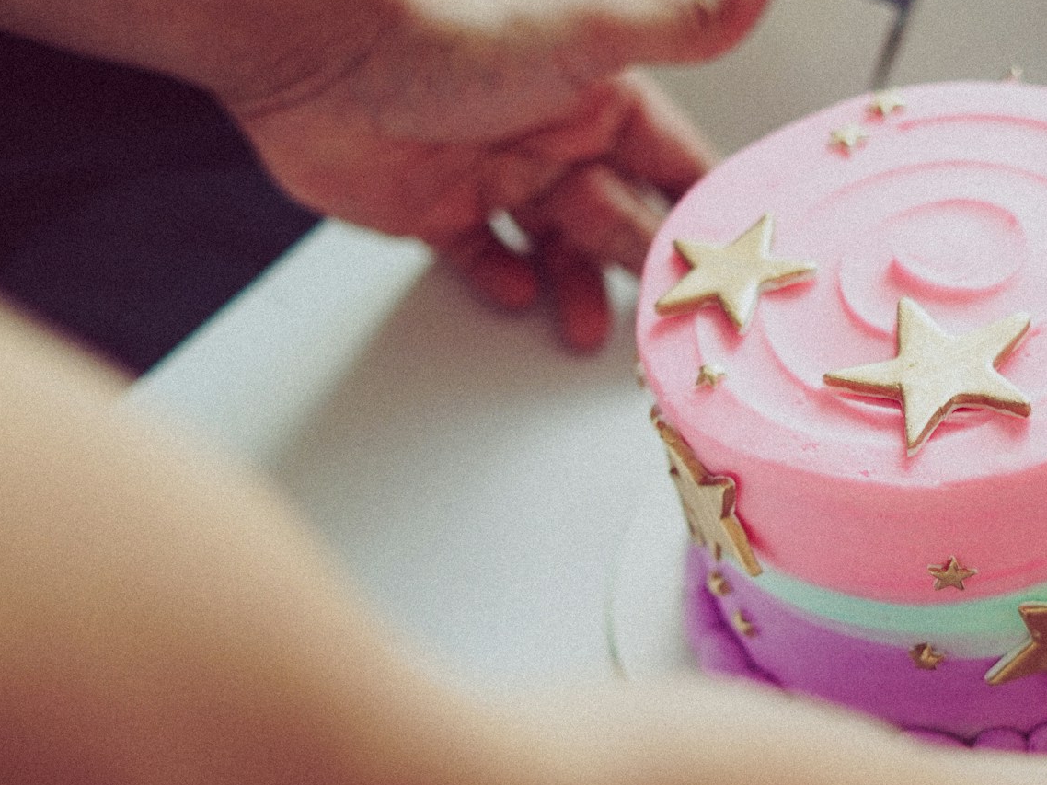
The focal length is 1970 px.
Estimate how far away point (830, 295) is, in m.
0.488
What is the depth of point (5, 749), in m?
0.262
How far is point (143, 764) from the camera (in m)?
0.268
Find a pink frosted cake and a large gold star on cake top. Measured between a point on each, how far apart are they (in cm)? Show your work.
Pink frosted cake: pixel (969, 415), depth ≈ 45.5 cm
Large gold star on cake top: pixel (940, 371), depth ≈ 45.8 cm
Offset across the image ≈ 1.2 cm
Depth offset = 45.8 - 45.5 = 0.3 cm
Distance = √(offset across the image² + depth offset²) = √(1.2² + 0.3²) = 1.2 cm
